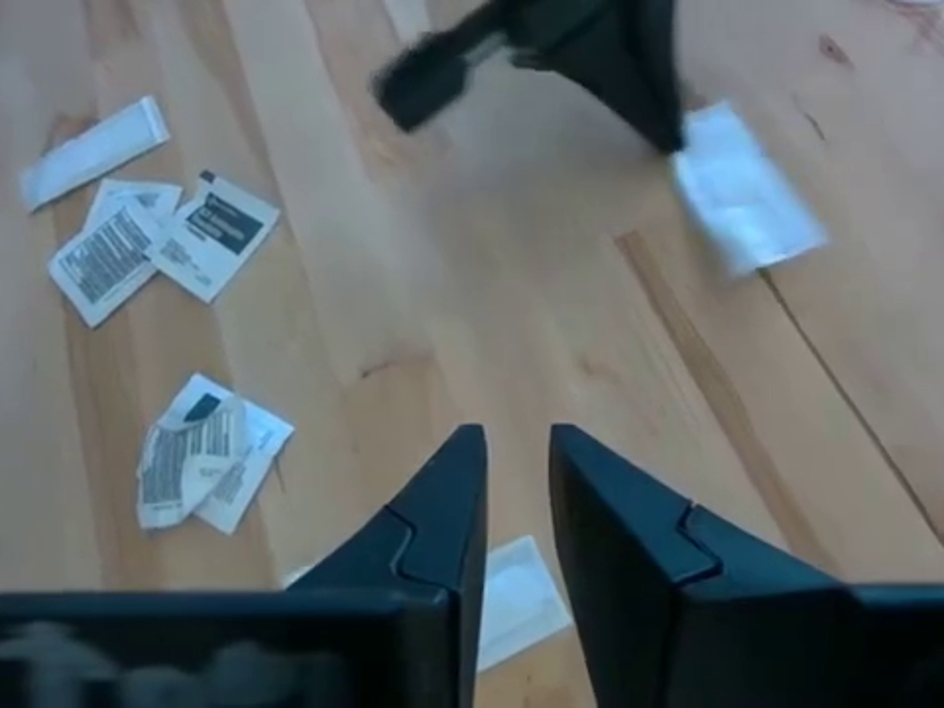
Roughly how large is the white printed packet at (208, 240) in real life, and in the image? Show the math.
Actual size ≈ 5.6 cm
Opposite edges: (178, 284), (244, 190)
Size in the image = √((244 - 178)² + (284 - 190)²) = 115 px
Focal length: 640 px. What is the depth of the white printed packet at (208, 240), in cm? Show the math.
Depth = focal length · actual size / size in the image = 640 · 5.6 / 115 = 31.2 cm
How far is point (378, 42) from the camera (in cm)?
34.4
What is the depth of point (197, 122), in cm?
34.9
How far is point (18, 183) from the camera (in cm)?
35.9
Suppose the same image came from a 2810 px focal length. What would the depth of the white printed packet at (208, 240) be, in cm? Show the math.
Depth = focal length · actual size / size in the image = 2810 · 5.6 / 115 = 136.8 cm
